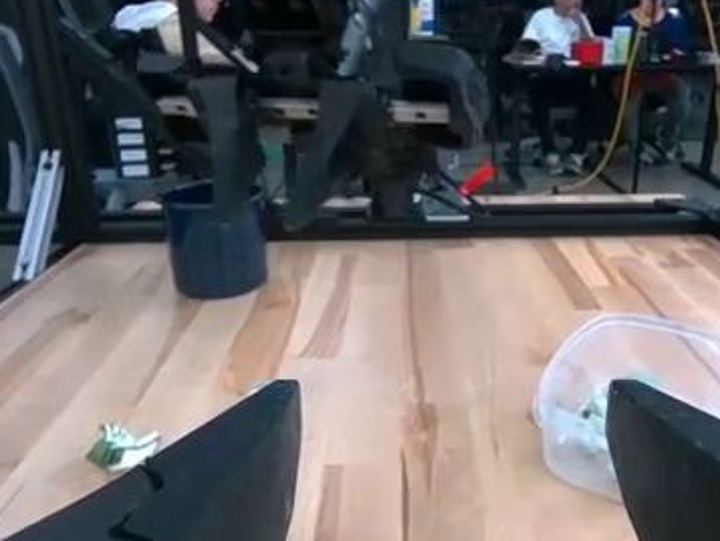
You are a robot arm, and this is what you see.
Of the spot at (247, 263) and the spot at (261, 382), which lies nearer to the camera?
The spot at (261, 382).
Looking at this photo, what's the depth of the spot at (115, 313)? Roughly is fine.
Roughly 23 inches.
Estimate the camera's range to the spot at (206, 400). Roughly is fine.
Roughly 18 inches.
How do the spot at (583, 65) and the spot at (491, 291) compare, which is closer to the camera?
The spot at (491, 291).
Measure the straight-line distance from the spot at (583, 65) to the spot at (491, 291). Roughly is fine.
Roughly 123 inches.
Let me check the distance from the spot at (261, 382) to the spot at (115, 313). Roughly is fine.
Roughly 8 inches.
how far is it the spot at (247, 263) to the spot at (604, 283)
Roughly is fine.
Roughly 13 inches.
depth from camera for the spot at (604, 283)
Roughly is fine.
Roughly 24 inches.
